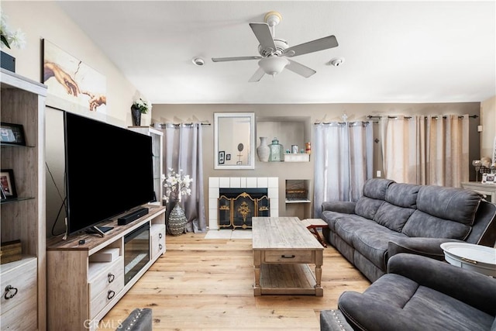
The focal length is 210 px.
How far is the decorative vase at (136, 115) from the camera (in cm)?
332.8
